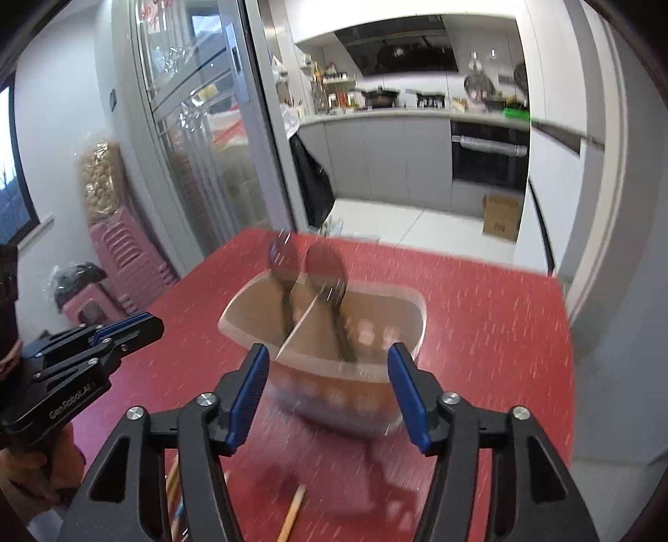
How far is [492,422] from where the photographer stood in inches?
2.54

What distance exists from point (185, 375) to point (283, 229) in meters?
0.436

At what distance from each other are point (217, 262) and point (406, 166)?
1649 mm

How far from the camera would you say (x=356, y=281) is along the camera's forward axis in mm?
422

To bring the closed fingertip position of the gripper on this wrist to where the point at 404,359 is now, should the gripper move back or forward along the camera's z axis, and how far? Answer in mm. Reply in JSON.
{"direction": "back", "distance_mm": 25}

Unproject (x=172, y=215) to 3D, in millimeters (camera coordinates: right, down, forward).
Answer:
(-721, -323, 1006)

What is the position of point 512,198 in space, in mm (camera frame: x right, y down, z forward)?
(1246, -586, 1325)

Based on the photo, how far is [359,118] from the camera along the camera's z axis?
1652 mm

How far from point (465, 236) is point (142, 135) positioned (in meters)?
1.872

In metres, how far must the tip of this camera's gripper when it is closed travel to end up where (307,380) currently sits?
0.067

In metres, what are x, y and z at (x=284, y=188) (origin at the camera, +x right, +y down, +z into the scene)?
(-0.103, -0.231, 0.575)

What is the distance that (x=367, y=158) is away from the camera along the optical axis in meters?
1.855

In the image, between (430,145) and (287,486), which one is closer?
(287,486)

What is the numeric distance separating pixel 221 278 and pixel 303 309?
0.341m

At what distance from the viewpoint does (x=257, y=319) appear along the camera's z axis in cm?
23.4

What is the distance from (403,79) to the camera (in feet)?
5.266

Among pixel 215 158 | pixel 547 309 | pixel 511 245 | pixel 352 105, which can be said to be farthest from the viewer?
pixel 352 105

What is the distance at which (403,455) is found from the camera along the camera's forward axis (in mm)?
199

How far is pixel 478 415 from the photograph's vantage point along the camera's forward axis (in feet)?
0.211

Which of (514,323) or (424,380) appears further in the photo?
(514,323)

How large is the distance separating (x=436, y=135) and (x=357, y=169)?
0.753 meters

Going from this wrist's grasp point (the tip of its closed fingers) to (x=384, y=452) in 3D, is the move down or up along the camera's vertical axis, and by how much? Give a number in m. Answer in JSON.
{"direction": "down", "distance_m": 0.125}

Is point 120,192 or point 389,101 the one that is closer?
point 120,192

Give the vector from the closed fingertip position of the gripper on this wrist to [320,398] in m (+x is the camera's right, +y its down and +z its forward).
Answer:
(-0.007, 0.060, 0.075)

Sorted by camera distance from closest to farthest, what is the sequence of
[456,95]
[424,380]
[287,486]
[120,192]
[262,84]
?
[424,380], [287,486], [262,84], [120,192], [456,95]

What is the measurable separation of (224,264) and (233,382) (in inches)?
20.33

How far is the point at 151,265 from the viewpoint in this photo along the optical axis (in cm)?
124.4
